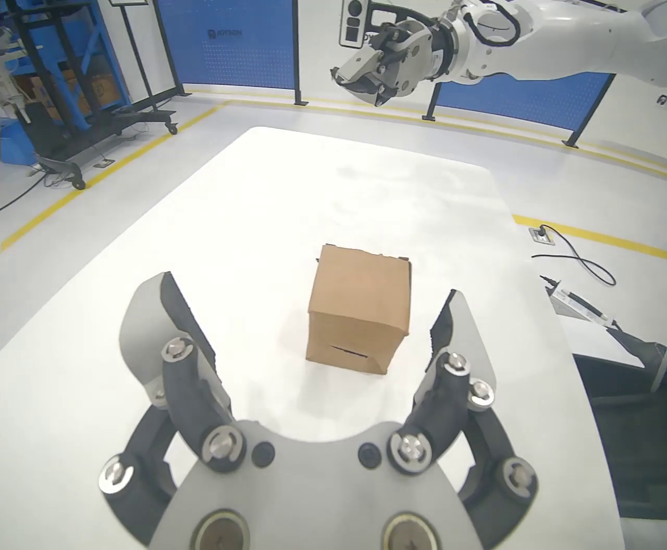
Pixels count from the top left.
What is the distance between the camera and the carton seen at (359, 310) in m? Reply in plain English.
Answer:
Roughly 0.18 meters.
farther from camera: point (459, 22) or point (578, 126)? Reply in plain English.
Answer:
Point (578, 126), I'd say.
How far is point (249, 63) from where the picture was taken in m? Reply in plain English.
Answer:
Point (249, 63) sits about 2.54 meters away.
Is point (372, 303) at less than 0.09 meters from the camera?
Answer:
no
